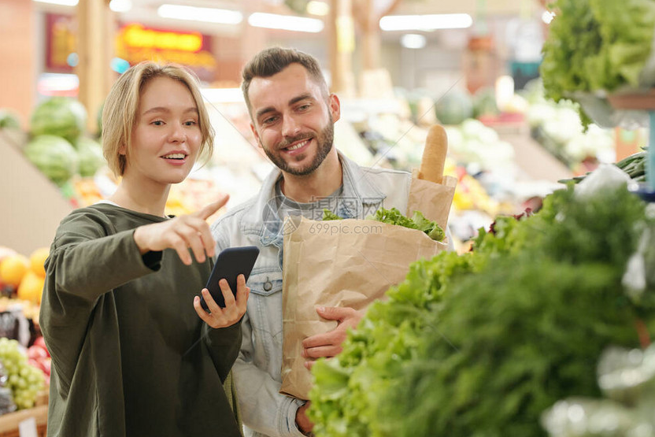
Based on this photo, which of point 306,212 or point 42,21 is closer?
point 306,212

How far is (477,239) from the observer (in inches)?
48.2

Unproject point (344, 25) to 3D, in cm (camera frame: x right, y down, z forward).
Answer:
(17, -190, 686)

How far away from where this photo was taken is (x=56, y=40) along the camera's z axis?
11225mm

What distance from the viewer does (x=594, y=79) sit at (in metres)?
0.95

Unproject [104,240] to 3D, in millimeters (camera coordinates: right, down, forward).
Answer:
(-428, 42, 1333)

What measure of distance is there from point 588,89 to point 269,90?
1054 millimetres

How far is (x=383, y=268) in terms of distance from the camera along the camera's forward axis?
61.2 inches

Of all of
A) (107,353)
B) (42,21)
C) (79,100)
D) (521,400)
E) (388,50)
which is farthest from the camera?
(388,50)

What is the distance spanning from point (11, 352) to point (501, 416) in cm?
243

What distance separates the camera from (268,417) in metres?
1.79

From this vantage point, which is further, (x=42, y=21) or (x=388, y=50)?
(x=388, y=50)

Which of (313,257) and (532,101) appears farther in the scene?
(532,101)

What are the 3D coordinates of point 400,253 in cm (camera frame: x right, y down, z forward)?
(16, 8, 155)

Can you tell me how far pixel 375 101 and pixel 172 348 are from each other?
14.1 feet

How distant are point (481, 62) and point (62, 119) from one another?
16.8ft

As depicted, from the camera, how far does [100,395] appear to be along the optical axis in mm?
1518

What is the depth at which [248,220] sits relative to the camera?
1.99m

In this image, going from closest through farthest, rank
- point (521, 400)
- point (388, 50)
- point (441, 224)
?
point (521, 400)
point (441, 224)
point (388, 50)

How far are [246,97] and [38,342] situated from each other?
1.69m

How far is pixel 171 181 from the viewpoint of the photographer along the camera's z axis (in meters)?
1.71

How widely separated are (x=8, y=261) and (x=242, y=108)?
8.54ft

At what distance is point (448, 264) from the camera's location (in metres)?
1.13
